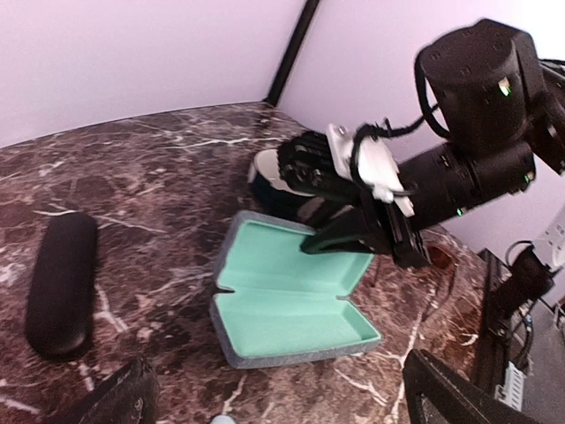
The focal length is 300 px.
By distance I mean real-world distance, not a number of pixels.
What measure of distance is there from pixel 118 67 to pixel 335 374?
566mm

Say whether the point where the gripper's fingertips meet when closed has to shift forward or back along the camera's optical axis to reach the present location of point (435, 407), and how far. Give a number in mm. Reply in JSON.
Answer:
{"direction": "back", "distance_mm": 19}

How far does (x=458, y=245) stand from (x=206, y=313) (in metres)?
0.57

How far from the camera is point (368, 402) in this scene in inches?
10.26

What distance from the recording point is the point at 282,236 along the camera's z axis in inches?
9.87

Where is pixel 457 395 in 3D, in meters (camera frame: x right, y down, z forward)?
(0.049, 0.049, 0.061)

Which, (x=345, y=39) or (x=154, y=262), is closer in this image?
(x=154, y=262)

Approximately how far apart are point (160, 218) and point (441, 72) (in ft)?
1.08

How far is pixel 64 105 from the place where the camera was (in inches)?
15.91

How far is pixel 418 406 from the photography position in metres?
0.08

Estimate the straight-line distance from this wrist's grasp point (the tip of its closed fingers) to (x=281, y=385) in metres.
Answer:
0.19

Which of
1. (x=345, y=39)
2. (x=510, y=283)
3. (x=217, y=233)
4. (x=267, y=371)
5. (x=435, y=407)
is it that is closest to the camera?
(x=435, y=407)

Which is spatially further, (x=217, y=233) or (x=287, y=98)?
(x=287, y=98)

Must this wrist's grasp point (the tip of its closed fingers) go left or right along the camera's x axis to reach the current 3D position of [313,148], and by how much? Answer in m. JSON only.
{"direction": "right", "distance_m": 0.019}

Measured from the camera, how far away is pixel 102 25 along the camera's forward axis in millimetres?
368

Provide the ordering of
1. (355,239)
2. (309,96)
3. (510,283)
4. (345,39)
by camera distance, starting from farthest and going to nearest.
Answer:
(309,96), (345,39), (510,283), (355,239)

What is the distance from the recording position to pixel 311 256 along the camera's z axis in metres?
0.28

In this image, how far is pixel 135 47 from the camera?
44.4 centimetres

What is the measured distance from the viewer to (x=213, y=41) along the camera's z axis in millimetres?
571

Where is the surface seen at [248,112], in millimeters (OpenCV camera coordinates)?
(-64, -243, 704)

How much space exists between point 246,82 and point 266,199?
1.581 ft

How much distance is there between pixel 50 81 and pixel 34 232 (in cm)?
26.2

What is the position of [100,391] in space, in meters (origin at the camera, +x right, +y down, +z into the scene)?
(-0.049, 0.050, 0.064)

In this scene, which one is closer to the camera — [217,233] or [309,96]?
[217,233]

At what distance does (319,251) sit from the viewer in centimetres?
26.2

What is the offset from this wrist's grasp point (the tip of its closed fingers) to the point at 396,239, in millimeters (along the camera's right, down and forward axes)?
(80, -36, 101)

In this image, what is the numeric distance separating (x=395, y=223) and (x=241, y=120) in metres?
0.53
